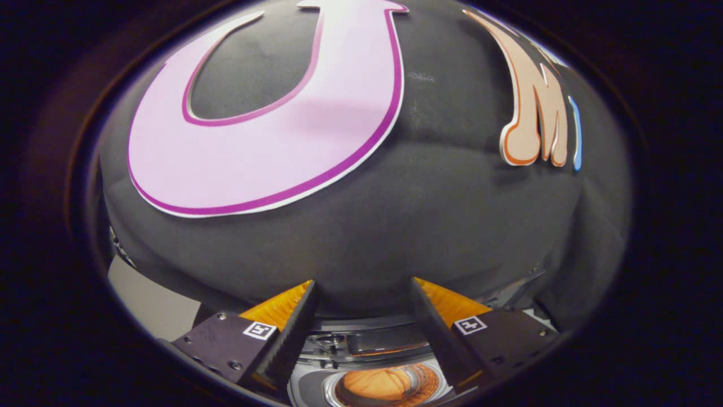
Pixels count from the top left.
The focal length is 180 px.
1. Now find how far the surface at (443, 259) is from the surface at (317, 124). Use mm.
~148mm
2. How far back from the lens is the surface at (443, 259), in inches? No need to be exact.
~6in
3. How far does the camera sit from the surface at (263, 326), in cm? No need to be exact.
~6cm
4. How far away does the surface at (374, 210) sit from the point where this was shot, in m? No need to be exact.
~0.12m
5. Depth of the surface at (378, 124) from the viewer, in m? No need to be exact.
~0.09m
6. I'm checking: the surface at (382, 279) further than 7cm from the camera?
yes
